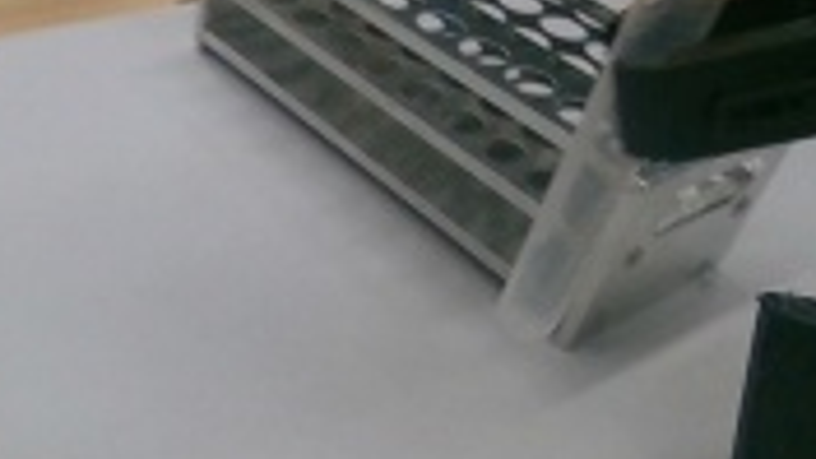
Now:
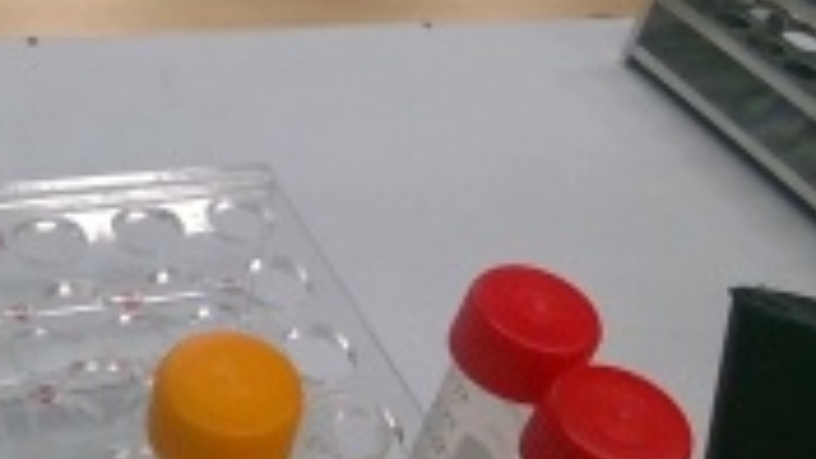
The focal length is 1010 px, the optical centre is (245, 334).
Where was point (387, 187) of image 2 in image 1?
out of view
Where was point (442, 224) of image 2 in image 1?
out of view
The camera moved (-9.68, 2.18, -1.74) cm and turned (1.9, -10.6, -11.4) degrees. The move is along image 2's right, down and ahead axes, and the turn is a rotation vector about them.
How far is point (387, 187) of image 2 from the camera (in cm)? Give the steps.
Same point in image 1: out of view, so can't triangulate
Estimated depth ≈ 39.8 cm
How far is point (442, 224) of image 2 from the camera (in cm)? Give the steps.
Same point in image 1: out of view, so can't triangulate
Estimated depth ≈ 38.4 cm
